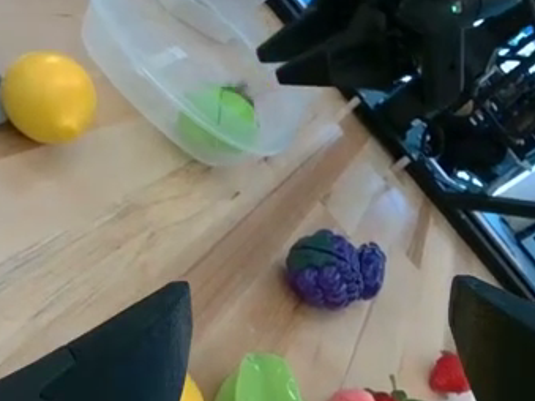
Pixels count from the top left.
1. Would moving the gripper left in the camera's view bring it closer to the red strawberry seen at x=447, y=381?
no
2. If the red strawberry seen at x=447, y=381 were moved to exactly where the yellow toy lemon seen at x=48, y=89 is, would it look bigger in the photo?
yes
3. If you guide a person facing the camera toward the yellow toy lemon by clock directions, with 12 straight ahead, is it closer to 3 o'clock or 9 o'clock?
3 o'clock
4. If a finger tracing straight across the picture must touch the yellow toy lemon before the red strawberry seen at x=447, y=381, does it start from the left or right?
left
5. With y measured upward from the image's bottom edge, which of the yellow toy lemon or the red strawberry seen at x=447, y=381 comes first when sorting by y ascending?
the red strawberry
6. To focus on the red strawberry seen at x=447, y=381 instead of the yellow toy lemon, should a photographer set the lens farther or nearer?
farther
